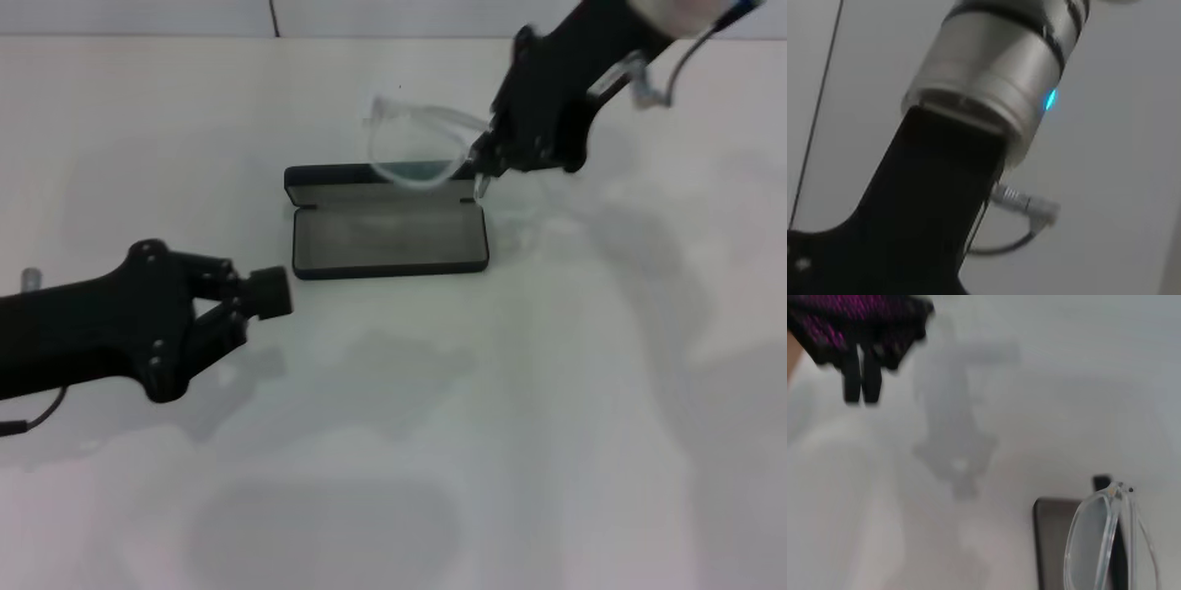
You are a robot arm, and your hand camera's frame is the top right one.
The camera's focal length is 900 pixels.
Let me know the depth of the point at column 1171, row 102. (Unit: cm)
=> It's roughly 90.4 cm from the lens.
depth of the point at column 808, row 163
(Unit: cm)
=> Estimated at 92.6 cm.
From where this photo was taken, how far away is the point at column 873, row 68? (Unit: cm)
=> Roughly 92.4 cm from the viewpoint.
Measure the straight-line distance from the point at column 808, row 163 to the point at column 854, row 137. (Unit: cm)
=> Estimated: 5.5 cm.
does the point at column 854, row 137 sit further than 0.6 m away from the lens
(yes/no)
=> yes
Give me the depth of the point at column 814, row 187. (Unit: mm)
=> 927 mm.
